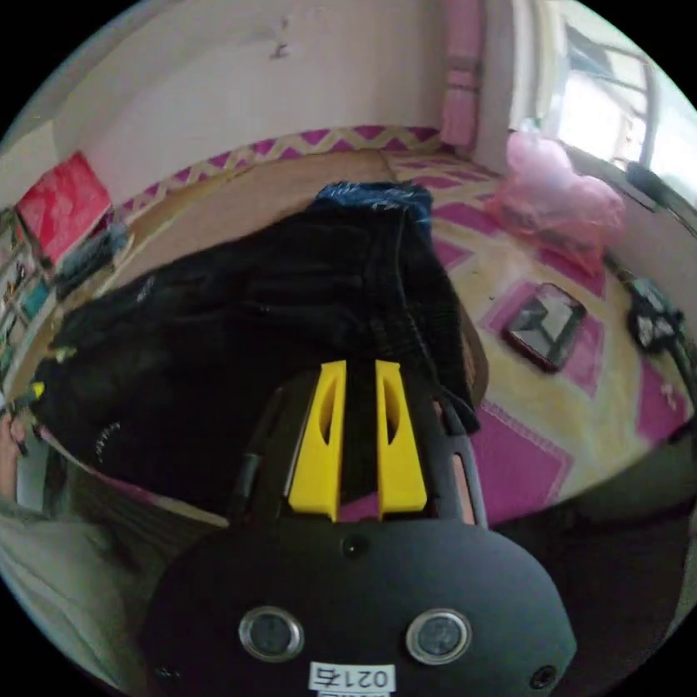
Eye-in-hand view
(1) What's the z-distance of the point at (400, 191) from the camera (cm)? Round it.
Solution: Approximately 59 centimeters.
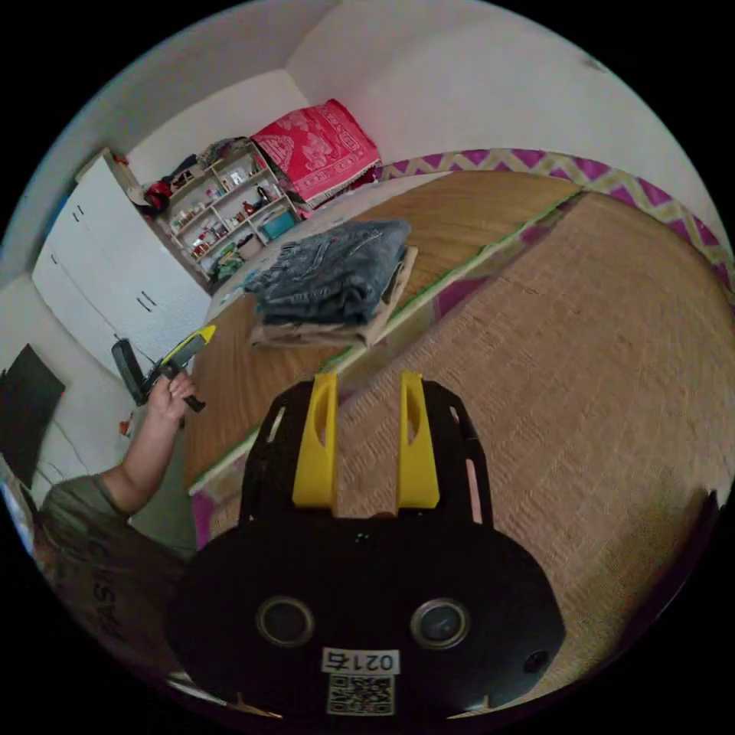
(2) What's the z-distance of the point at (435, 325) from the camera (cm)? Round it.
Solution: Approximately 40 centimeters.
